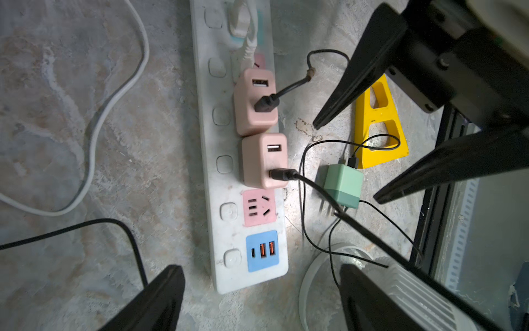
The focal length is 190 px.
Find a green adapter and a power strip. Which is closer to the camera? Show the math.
Green adapter: pixel (342, 183), depth ≈ 22.9 cm
Power strip: pixel (206, 178), depth ≈ 16.7 cm
Compare the depths: 16.7 < 22.9
Closer: power strip
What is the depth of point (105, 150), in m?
0.165
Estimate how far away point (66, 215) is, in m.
0.156
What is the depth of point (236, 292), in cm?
20.6
